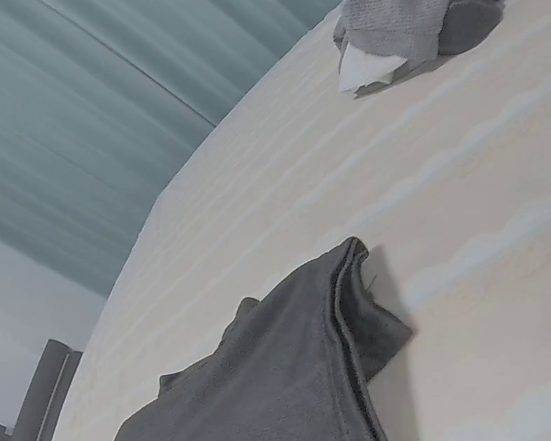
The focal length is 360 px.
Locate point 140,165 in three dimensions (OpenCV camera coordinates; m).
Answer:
(-0.699, -0.298, 1.925)

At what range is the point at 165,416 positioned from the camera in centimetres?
25.1

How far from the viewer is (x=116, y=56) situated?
1.58 meters

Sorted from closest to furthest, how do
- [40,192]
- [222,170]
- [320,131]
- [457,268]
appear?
[457,268] → [320,131] → [222,170] → [40,192]

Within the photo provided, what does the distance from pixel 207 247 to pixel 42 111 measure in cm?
178.6

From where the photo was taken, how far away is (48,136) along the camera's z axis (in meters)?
1.84

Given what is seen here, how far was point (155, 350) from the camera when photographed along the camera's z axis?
1.390 feet

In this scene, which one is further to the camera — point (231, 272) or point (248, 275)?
point (231, 272)

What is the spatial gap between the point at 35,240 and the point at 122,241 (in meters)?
0.65

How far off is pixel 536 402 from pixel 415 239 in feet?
0.34

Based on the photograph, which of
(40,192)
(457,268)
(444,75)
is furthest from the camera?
(40,192)

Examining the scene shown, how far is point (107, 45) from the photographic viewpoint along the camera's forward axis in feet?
5.07

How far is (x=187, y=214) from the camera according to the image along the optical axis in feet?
2.46

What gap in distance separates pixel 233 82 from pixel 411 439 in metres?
1.66

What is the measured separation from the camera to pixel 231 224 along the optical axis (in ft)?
1.48

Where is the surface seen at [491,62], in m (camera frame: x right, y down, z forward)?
(0.142, -0.118, 0.224)

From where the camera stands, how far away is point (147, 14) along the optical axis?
145.8 centimetres

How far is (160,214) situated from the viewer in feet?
3.88

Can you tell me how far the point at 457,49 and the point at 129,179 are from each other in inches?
76.83

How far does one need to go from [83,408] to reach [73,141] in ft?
5.18

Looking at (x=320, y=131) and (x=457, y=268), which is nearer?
(x=457, y=268)

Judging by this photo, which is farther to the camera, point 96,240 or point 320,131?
point 96,240

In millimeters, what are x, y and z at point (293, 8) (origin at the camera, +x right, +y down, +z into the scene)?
(43, -836, 1395)
